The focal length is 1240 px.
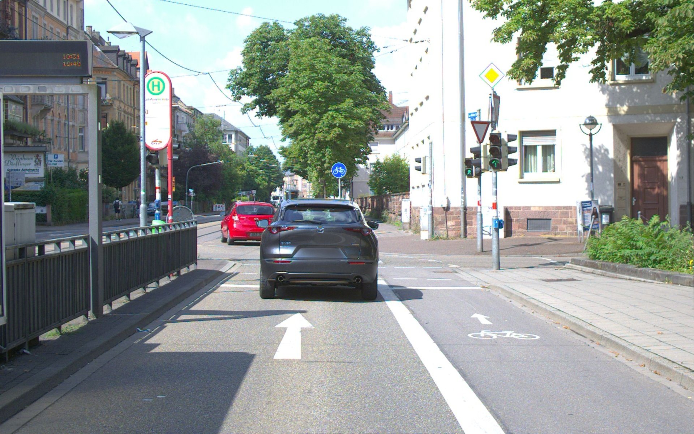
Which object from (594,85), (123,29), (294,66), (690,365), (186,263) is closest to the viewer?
(690,365)

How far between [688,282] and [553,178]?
68.7 feet

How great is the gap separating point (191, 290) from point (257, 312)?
7.62ft

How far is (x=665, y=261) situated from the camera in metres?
21.8

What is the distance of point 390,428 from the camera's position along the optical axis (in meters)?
8.23

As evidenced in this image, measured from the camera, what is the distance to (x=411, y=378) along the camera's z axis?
34.5ft

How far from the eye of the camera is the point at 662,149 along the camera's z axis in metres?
39.1

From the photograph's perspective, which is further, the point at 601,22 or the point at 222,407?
the point at 601,22

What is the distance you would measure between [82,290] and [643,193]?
28812mm

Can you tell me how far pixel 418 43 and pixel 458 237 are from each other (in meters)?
6.61

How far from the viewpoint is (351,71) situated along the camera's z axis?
70057mm

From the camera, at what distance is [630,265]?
78.6 feet

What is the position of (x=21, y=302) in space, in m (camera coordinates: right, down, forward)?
(-2.76, 0.76, 10.59)

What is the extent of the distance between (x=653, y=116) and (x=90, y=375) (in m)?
30.5

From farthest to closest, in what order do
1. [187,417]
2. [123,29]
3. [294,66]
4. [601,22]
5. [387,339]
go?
[294,66], [601,22], [123,29], [387,339], [187,417]

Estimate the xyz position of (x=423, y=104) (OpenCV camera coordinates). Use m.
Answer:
(3.30, -4.47, 51.63)

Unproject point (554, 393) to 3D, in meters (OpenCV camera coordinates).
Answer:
(1.65, 1.41, 9.72)

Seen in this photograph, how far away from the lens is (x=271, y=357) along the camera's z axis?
38.7 ft

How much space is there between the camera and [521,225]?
132 feet

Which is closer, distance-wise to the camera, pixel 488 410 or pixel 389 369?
pixel 488 410

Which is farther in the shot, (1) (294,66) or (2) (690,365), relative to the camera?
(1) (294,66)

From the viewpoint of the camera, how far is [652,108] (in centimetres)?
3832

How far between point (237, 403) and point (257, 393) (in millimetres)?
426
